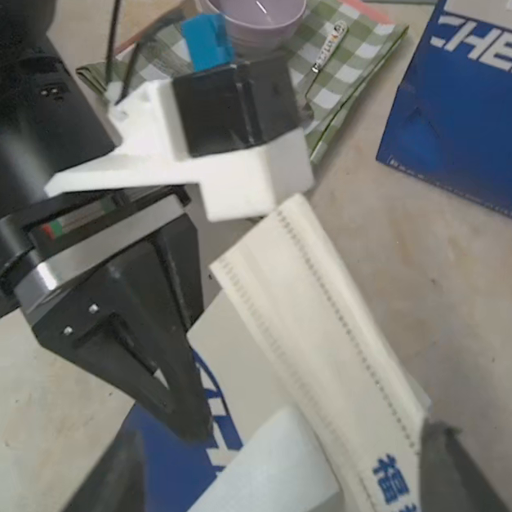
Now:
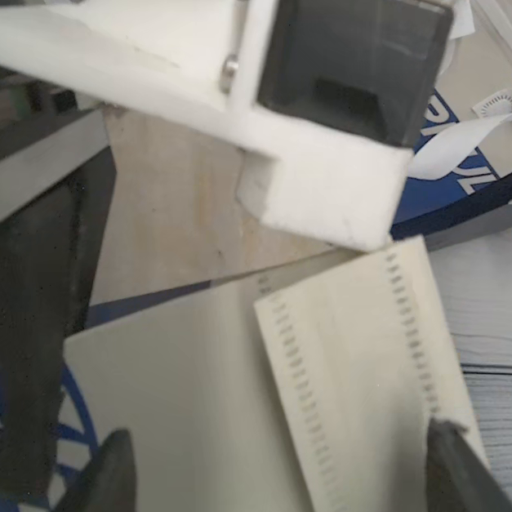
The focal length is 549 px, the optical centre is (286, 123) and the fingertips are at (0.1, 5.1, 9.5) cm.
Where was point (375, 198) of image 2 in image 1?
[255, 180]
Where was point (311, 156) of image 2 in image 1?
[216, 172]
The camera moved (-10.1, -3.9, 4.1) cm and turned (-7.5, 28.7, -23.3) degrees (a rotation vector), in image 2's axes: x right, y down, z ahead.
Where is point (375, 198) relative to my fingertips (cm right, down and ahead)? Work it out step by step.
Same point in image 1: (255, 180)
Lens distortion: small
With the camera's turn undone = (255, 180) rotated by (7.5, -28.7, 23.3) degrees = (-57, 29)
Parallax in x = -57 − 375 = -432 px
Pixels from centre = -57 − 286 = -343 px
Depth = (focal length × move right − pixels from centre × move ahead) / parallax = (549 × (-10.1) − (-343) × 4.1) / (-432) = (-5544.9 − (-1406.3)) / (-432) = -4138.6 / (-432) = 9.6 cm
Right of the camera = (x − centre x) × depth / focal length = (375 − 286) × 9.6 / 549 = 1.6 cm
Down from the camera = (y − centre y) × depth / focal length = (198 − 123) × 9.6 / 549 = 1.3 cm
From the fingertips = (right, down, depth) − fingertips = (1.6, 1.3, 9.6) − (0.1, 5.1, 9.5) = (1.5, -3.8, 0.1) cm
Between the fingers? no
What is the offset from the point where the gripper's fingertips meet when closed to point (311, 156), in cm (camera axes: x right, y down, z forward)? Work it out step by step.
Same point in image 1: (216, 172)
Lens distortion: small
With the camera's turn undone = (216, 172) rotated by (7.5, -28.7, 23.3) degrees = (-106, -1)
Parallax in x = -106 − 311 = -417 px
Pixels from centre = -106 − 286 = -392 px
Depth = (focal length × move right − pixels from centre × move ahead) / parallax = (549 × (-10.1) − (-392) × 4.1) / (-417) = (-5544.9 − (-1607.2)) / (-417) = -3937.7 / (-417) = 9.4 cm
Right of the camera = (x − centre x) × depth / focal length = (311 − 286) × 9.4 / 549 = 0.4 cm
Down from the camera = (y − centre y) × depth / focal length = (156 − 123) × 9.4 / 549 = 0.6 cm
From the fingertips = (right, down, depth) − fingertips = (0.4, 0.6, 9.4) − (0.1, 5.1, 9.5) = (0.3, -4.5, -0.1) cm
Between the fingers? no
